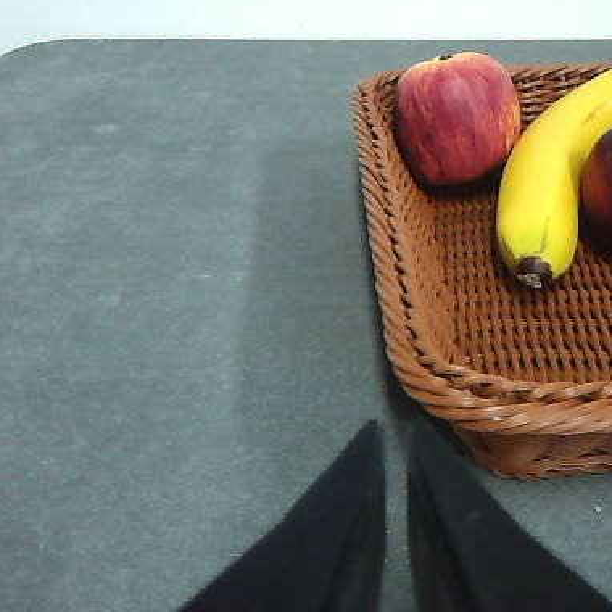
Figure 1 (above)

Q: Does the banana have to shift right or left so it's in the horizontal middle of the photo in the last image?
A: left
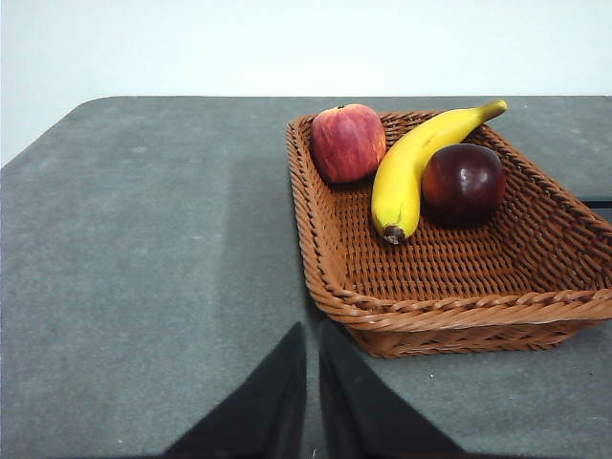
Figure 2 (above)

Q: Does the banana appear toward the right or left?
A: right
